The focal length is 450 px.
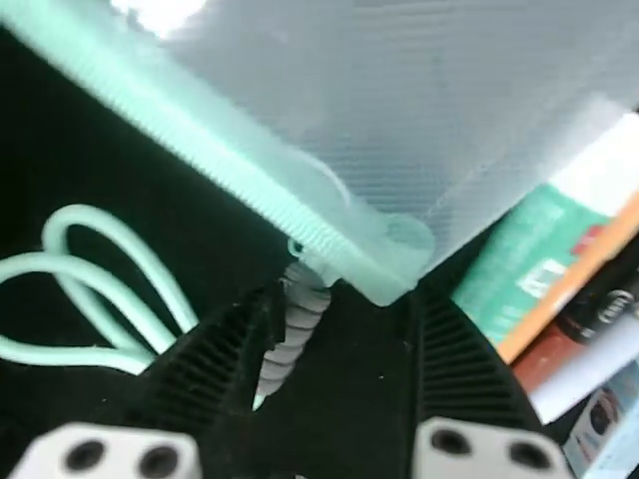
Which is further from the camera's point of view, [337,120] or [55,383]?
[55,383]

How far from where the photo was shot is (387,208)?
123 mm

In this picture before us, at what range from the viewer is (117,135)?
0.370 feet

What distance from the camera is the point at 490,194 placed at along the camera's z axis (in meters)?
0.117

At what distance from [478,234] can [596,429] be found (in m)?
0.088

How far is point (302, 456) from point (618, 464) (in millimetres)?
115

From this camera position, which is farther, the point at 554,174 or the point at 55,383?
the point at 55,383

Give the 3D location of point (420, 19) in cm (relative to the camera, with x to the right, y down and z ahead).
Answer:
(1.9, -4.8, 9.9)

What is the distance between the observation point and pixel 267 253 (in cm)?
13.0

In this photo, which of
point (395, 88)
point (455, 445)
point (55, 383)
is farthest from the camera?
point (55, 383)

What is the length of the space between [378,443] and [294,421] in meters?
0.035

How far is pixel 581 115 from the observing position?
10.5 cm

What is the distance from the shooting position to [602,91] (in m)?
0.103

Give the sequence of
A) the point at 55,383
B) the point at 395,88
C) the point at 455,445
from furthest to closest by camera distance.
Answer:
the point at 55,383
the point at 395,88
the point at 455,445

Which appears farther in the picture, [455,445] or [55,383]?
[55,383]

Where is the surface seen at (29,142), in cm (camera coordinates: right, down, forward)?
(-7.7, -2.5, 11.4)

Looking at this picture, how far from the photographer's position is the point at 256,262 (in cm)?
13.2

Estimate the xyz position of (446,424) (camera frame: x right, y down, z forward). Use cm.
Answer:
(1.9, 3.2, 7.7)

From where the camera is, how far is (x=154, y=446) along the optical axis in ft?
0.240

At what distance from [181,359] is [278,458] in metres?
0.109

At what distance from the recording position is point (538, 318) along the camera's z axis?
0.385 feet

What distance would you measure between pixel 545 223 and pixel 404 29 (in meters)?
0.055

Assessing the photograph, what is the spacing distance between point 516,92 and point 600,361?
0.275ft
